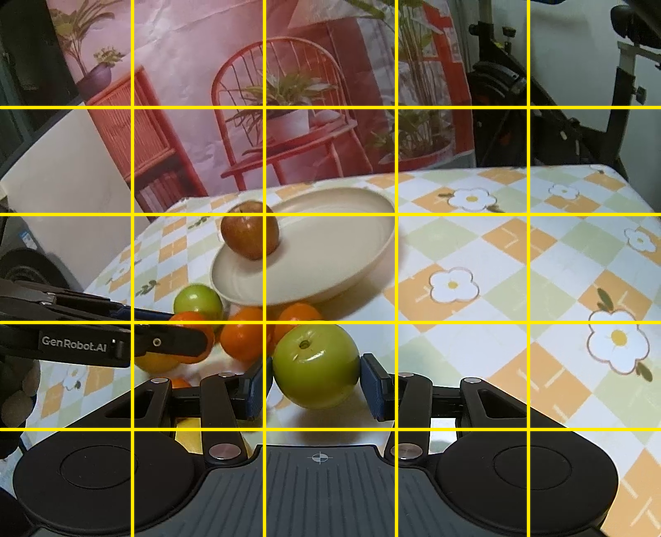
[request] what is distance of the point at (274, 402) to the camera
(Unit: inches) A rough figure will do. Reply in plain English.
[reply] It's 8 inches away.
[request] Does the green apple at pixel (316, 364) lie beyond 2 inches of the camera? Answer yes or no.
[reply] Yes.
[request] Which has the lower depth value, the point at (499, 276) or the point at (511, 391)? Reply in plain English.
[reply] The point at (511, 391).
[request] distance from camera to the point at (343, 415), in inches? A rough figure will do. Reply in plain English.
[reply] The depth is 7 inches.
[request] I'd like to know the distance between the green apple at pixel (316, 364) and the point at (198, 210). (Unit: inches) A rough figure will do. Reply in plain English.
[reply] ~21 inches
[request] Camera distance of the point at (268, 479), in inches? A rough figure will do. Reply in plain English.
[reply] That's 2 inches.
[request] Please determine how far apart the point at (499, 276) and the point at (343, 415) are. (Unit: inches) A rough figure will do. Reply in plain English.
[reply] Roughly 6 inches.
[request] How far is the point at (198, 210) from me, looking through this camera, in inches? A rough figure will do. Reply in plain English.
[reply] Approximately 23 inches.
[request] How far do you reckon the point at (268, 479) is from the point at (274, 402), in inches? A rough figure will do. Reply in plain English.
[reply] They're about 6 inches apart.
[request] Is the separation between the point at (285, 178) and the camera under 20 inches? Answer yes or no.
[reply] No.
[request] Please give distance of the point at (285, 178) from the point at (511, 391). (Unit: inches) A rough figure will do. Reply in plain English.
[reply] Best guess: 36 inches.
